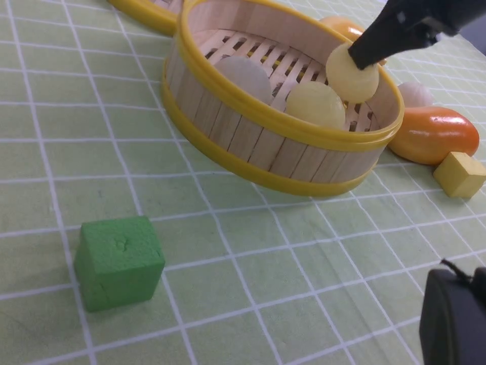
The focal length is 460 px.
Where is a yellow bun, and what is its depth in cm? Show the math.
Position in the image: (352, 81)
Opposite edges: (327, 58), (374, 92)
Apparent span = sqrt((374 - 327)^2 + (92 - 58)^2) = 58 px
Actual span: about 5.6 cm
Distance from the camera = focal length * actual span / apparent span = 460 * 5.6 / 58 = 44.4 cm
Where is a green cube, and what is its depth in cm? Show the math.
Position in the image: (120, 257)
Opposite edges: (75, 270), (161, 251)
Apparent span = sqrt((161 - 75)^2 + (270 - 251)^2) = 88 px
Actual span: about 4.8 cm
Distance from the camera = focal length * actual span / apparent span = 460 * 4.8 / 88 = 25.1 cm
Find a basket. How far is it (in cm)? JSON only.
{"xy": [302, 158], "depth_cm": 35.0}
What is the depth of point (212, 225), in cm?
31.5
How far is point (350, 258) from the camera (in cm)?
34.8
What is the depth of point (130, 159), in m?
0.328
